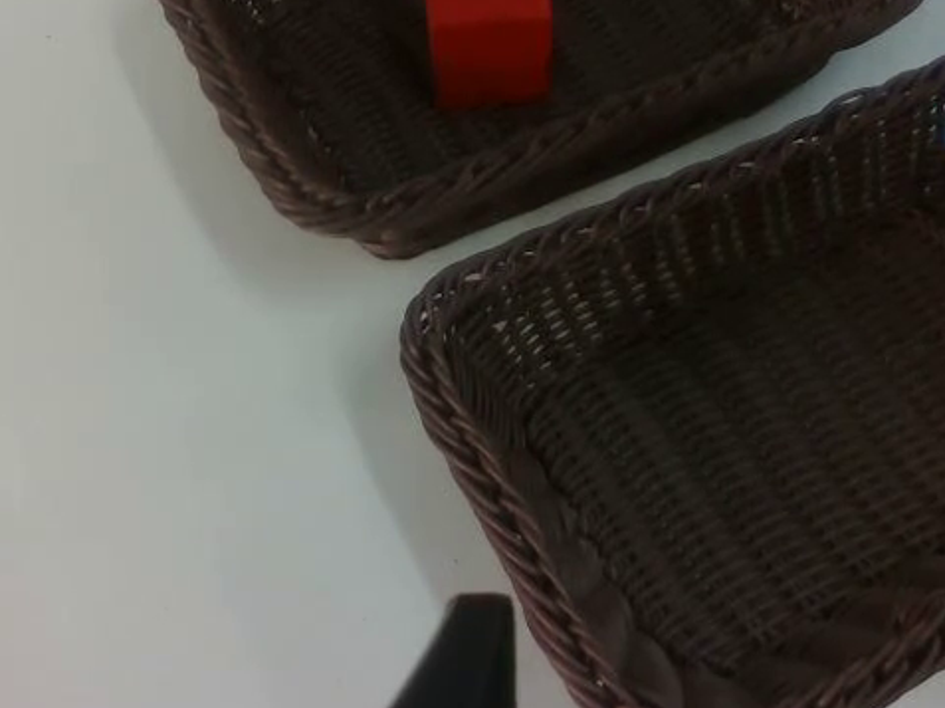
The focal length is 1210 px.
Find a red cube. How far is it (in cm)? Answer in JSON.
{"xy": [488, 2], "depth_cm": 48.5}
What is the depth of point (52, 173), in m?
0.53
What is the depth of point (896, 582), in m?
0.42
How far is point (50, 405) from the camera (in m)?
0.47
